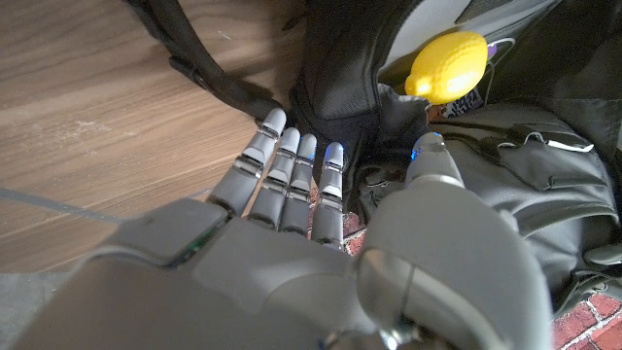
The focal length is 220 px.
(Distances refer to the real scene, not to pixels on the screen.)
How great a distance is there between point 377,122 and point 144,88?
229 mm

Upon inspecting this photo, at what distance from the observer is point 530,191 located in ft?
0.519

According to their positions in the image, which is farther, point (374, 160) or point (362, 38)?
point (374, 160)

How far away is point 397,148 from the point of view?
233 mm

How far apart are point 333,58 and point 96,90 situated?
21.3 centimetres

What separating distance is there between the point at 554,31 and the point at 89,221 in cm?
70.9

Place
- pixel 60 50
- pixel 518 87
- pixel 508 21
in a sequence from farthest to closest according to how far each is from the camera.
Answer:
pixel 518 87, pixel 508 21, pixel 60 50

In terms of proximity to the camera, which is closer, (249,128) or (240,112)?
(240,112)

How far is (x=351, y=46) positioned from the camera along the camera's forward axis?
135 mm

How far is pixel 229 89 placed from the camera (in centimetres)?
19.7

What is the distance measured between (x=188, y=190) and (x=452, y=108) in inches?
18.83

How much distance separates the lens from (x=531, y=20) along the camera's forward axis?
26.3cm

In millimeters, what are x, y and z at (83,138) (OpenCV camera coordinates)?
(-245, -43, 229)

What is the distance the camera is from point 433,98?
8.43 inches

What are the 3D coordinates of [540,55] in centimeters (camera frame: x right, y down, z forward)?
(29.4, -15.2, 28.1)

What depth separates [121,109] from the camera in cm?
21.9

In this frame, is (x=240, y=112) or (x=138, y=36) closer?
(x=138, y=36)

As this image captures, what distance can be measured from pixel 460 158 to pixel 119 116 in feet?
1.097

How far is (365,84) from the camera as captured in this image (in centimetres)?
16.0

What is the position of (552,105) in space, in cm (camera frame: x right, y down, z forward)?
(28.6, -8.6, 26.0)

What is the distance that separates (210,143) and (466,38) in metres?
0.321

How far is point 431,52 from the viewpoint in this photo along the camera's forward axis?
0.201 m

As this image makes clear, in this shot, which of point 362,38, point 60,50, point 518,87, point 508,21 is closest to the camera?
point 362,38
